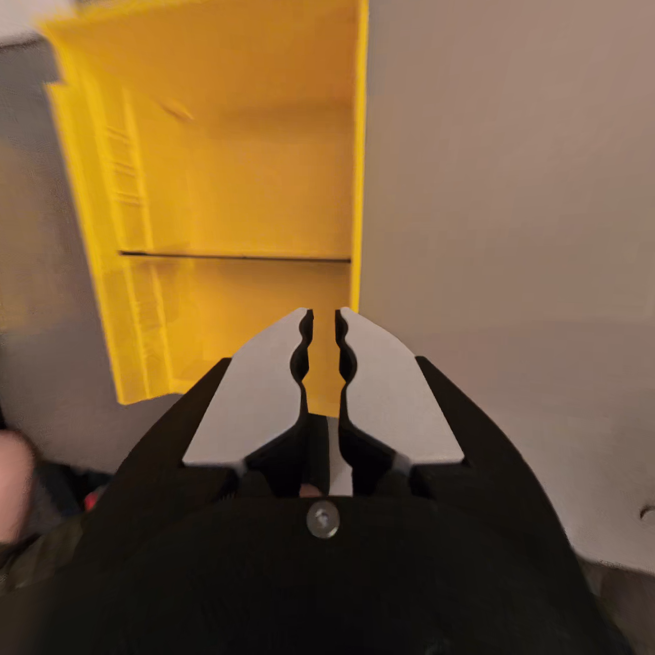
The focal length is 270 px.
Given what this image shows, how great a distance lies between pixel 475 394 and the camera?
11.22 inches

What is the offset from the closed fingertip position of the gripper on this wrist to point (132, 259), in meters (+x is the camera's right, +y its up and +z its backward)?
(-0.172, 0.054, -0.099)

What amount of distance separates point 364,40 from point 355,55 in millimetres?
59

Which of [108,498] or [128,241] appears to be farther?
[128,241]

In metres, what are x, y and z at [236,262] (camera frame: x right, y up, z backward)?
(-0.099, 0.070, -0.299)

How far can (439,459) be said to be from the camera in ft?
0.211

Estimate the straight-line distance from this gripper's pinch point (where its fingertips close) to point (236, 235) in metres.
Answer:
0.195

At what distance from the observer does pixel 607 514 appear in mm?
299

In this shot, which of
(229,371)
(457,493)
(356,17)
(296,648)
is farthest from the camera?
(356,17)

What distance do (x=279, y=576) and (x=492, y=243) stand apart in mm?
279

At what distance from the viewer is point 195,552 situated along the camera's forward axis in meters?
0.046

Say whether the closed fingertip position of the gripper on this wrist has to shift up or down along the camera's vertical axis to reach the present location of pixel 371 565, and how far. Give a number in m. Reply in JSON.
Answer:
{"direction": "down", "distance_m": 0.045}

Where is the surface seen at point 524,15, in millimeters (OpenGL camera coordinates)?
(144, 228, -201)

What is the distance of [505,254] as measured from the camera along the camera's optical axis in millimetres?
246

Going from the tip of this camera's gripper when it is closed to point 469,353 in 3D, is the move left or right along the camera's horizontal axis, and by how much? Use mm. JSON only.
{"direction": "right", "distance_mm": 144}

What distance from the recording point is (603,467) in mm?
278

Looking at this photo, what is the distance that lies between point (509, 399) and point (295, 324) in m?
0.268

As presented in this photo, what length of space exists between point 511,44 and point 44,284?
0.565 metres

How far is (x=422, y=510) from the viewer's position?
0.051 meters

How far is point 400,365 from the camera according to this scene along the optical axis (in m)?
0.093

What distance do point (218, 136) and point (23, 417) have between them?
1.796 feet

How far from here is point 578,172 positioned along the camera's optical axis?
0.719 ft

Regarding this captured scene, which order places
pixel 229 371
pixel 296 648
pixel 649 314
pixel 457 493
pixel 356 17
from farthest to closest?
pixel 649 314 > pixel 356 17 > pixel 229 371 > pixel 457 493 > pixel 296 648

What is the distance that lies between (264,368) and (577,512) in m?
0.400

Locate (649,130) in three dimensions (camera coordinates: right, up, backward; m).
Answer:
(0.238, 0.146, -0.204)

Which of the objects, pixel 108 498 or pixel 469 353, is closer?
pixel 108 498

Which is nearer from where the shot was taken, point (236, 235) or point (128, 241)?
point (128, 241)
